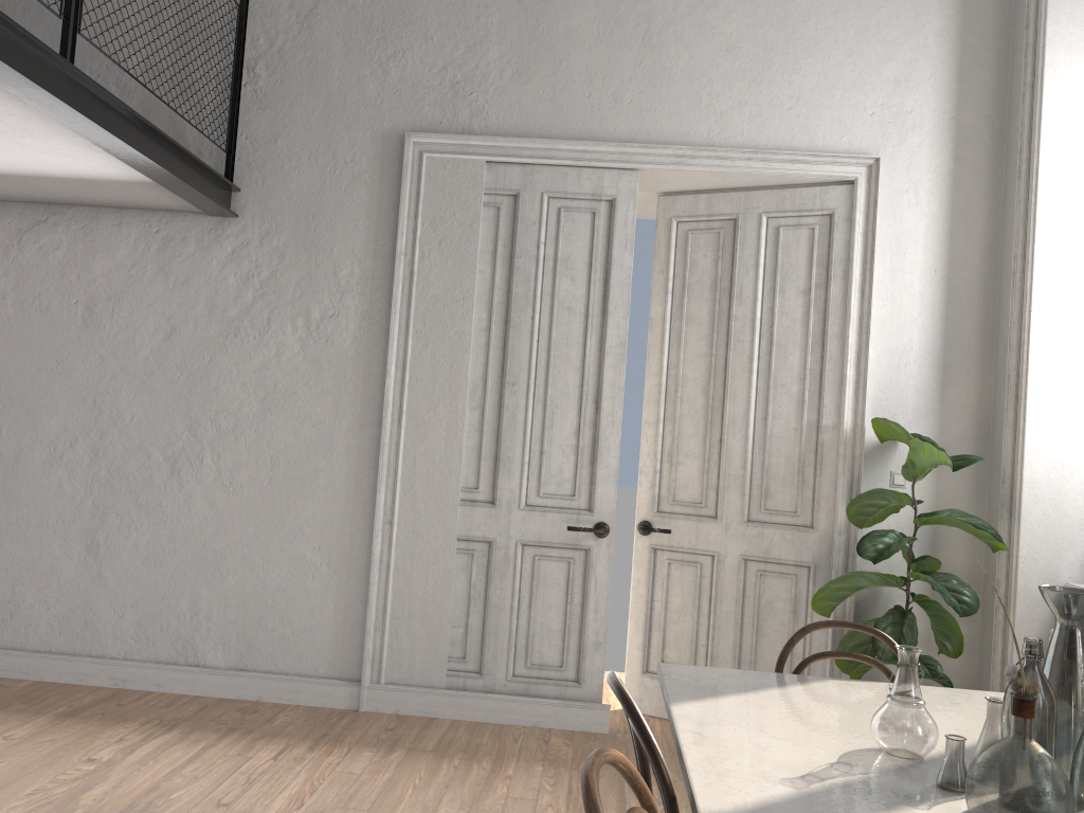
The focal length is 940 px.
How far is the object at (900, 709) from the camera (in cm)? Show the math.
Edge pixels: (899, 645), (923, 757)
Real size: about 23.9 cm
Size in pixels = sqrt((923 - 899)^2 + (757 - 645)^2) = 115 px
Distance = focal length * real size / size in pixels = 940 * 23.9 / 115 = 195.4 cm
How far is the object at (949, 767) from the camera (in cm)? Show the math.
Edge pixels: (955, 734), (950, 791)
Real size: about 10.7 cm
Size in pixels = sqrt((955 - 950)^2 + (791 - 734)^2) = 57 px
Distance = focal length * real size / size in pixels = 940 * 10.7 / 57 = 176.5 cm
